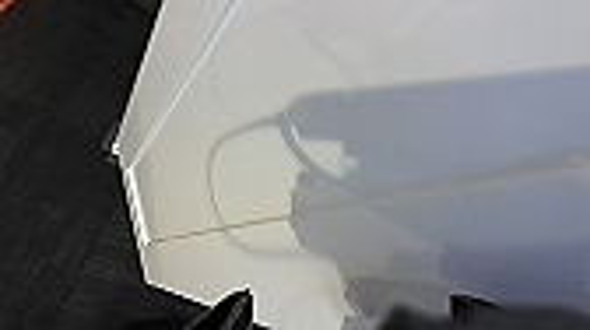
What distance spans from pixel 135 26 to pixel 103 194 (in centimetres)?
57.7

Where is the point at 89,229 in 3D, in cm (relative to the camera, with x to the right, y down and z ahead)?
(-55.8, 15.6, 86.9)

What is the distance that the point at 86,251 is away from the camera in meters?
0.851

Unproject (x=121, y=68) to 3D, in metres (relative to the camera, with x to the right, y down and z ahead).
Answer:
(-0.542, -0.337, 1.002)

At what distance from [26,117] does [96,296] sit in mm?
520

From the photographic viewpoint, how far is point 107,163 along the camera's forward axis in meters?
0.925

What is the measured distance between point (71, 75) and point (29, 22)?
0.176m

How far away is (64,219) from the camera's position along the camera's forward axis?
2.759 feet

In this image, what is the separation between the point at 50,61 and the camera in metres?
0.899

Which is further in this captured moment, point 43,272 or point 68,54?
point 68,54

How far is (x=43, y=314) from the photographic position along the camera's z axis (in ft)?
2.541

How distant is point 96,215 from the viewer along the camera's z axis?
885mm

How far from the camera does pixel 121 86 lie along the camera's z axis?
99.1 centimetres

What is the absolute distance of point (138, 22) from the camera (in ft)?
3.498

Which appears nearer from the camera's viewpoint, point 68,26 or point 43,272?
point 43,272

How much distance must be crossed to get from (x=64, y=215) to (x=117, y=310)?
295mm

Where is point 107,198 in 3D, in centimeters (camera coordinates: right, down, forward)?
(-53.2, 7.1, 90.8)

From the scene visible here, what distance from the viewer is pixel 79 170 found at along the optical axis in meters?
0.885

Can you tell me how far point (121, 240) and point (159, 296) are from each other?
200 millimetres

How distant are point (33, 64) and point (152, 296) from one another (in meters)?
0.740

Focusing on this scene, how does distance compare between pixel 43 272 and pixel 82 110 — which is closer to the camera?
pixel 43 272
